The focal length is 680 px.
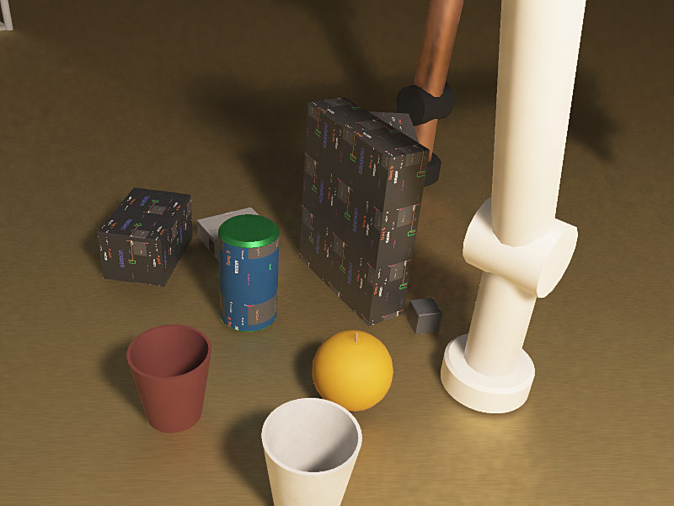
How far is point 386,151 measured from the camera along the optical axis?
27.58 inches

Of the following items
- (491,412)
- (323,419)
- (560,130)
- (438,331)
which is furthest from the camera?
(438,331)

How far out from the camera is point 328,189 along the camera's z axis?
80.5 centimetres

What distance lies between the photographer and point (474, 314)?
2.254ft

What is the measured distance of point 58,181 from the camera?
1044 mm

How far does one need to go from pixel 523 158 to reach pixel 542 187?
0.036 m

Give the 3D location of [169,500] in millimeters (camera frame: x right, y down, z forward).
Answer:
(-144, 213, 589)

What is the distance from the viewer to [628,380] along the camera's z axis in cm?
76.1

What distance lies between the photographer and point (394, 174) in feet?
2.307

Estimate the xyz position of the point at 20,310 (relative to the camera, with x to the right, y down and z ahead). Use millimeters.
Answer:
(-363, 66, 785)

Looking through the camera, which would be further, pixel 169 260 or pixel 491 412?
pixel 169 260

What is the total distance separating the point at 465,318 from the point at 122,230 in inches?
16.77

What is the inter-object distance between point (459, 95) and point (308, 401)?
107.1 cm

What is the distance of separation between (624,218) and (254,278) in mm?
645

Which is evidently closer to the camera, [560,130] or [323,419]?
[560,130]

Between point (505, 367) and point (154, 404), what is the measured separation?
1.132ft

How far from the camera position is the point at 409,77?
5.178 ft

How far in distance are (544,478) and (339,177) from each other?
1.246ft

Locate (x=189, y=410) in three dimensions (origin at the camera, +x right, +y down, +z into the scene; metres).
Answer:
(-0.137, 0.147, 0.640)

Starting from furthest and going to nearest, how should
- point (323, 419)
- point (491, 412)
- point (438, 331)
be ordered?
point (438, 331)
point (491, 412)
point (323, 419)

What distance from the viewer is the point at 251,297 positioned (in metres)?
0.751

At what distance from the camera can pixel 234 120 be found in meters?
1.293
